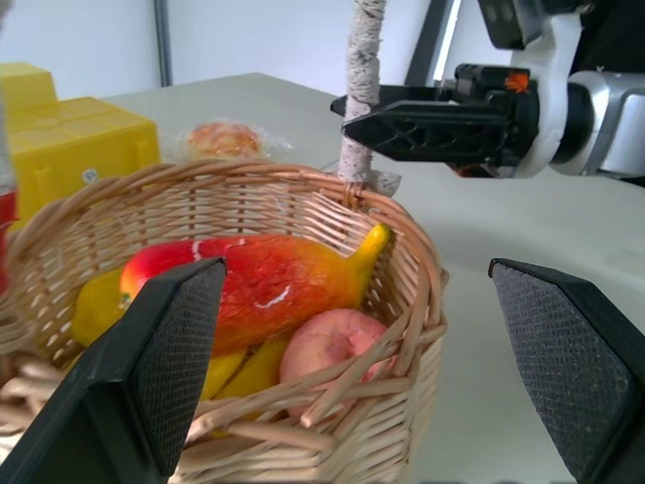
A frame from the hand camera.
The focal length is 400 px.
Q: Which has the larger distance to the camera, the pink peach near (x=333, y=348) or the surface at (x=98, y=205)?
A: In this photo, of the pink peach near (x=333, y=348) and the surface at (x=98, y=205), the more distant one is the surface at (x=98, y=205).
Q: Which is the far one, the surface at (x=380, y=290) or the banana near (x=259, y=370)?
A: Checking the surface at (x=380, y=290) against the banana near (x=259, y=370), the farther from the camera turns out to be the surface at (x=380, y=290).
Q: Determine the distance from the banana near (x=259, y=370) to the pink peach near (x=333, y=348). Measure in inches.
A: The distance of the banana near (x=259, y=370) from the pink peach near (x=333, y=348) is about 1.9 inches.
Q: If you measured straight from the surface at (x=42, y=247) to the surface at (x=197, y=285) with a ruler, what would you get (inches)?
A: In the real scene, the surface at (x=42, y=247) and the surface at (x=197, y=285) are separated by 6.0 inches, point to point.
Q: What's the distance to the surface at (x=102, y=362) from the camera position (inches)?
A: The estimated depth of the surface at (x=102, y=362) from the camera is 2.3 inches.
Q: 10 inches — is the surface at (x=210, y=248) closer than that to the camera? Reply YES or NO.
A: YES
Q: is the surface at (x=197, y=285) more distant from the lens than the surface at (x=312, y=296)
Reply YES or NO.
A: NO
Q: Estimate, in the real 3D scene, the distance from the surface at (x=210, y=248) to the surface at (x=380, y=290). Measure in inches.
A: From the surface at (x=210, y=248) to the surface at (x=380, y=290) it is 3.9 inches.
